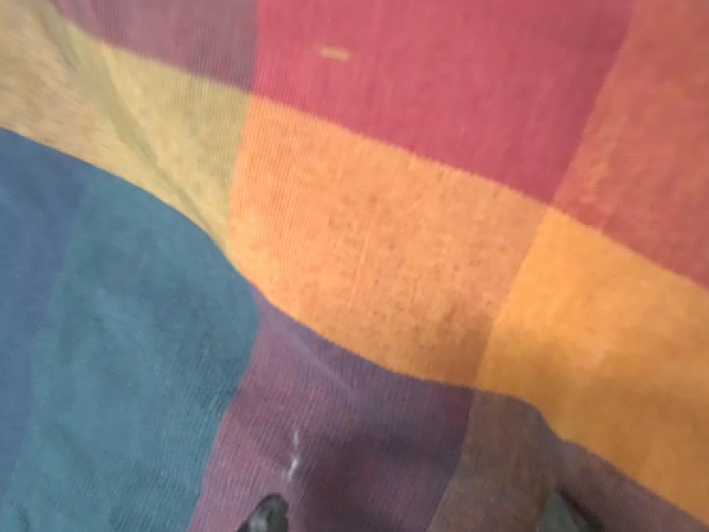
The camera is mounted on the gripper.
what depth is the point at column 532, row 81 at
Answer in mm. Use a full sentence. The camera is separated from the point at column 532, row 81 by 85 millimeters.
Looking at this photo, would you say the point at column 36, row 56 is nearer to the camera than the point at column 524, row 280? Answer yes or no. no
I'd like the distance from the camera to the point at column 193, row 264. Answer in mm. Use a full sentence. Seen from the camera, the point at column 193, row 264 lies at a depth of 115 millimeters.
